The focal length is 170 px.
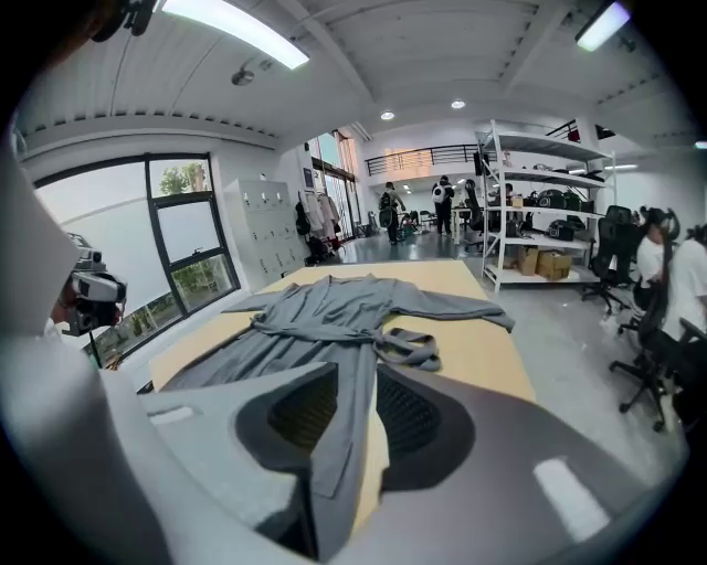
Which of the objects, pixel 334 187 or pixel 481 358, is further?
pixel 334 187

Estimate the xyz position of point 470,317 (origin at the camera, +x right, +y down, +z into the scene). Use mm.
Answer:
(275, 81, 351)

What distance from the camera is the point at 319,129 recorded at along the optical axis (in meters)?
2.190

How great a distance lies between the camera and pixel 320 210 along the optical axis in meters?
3.295

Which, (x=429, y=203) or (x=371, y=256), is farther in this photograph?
(x=429, y=203)

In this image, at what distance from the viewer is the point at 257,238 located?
6.451 feet

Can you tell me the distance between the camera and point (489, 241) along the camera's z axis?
210.2 centimetres

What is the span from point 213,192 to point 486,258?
4.165 metres

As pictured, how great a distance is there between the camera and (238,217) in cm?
182.8

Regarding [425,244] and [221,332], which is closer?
[221,332]

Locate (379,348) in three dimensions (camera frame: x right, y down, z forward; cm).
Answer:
(4.6, 12.5, 30.8)

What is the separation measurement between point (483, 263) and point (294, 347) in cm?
273.6

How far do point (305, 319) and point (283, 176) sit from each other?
3.443m

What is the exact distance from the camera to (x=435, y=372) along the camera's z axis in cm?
24.8

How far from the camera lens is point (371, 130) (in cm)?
582.6

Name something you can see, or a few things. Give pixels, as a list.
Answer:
- robe (330, 305)

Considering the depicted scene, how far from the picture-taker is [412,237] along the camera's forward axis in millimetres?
4557

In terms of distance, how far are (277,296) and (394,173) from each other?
25.603 ft
